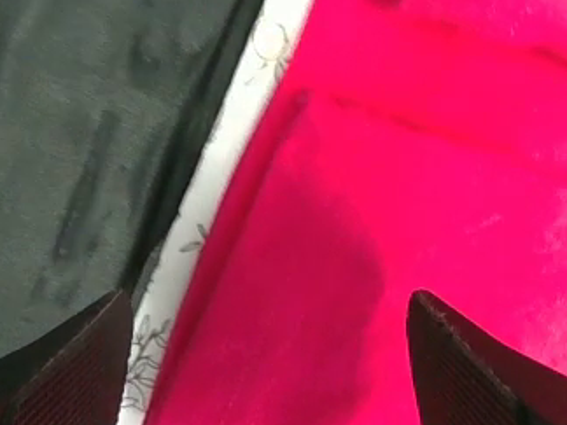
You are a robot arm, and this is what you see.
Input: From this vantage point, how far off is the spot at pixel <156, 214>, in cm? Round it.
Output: ~16 cm
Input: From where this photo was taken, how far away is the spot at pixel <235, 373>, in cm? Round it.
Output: ~16 cm
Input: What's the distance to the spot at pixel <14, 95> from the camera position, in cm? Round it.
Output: ~16 cm
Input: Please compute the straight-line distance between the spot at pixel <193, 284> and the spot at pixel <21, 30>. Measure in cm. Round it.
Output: ~7 cm
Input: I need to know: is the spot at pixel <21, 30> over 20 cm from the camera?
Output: No
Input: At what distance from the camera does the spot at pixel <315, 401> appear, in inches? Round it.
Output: ~7 in
